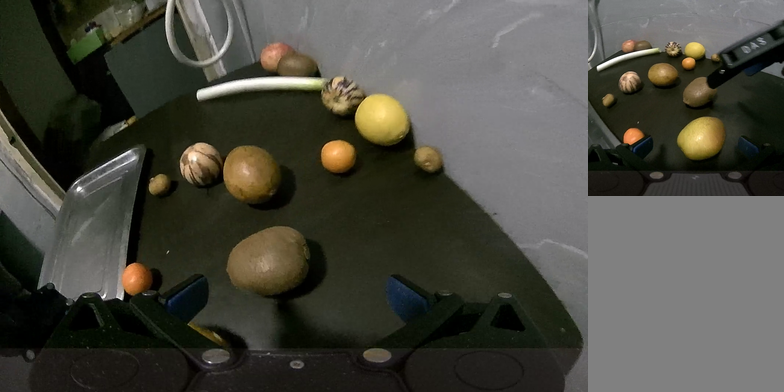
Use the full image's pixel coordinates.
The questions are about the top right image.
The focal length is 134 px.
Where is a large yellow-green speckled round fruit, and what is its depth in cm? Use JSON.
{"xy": [701, 137], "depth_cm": 15.1}
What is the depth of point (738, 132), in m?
0.214
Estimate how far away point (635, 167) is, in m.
0.068
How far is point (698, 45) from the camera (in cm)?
36.9
